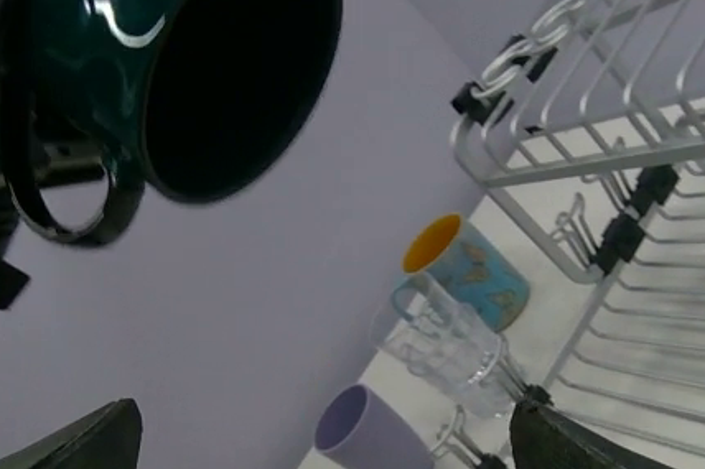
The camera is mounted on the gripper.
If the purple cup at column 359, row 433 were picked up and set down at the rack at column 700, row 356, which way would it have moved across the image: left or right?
right
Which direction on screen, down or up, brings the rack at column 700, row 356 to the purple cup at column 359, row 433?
down
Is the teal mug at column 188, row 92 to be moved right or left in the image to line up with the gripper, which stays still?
right
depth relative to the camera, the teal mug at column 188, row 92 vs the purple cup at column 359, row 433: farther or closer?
closer
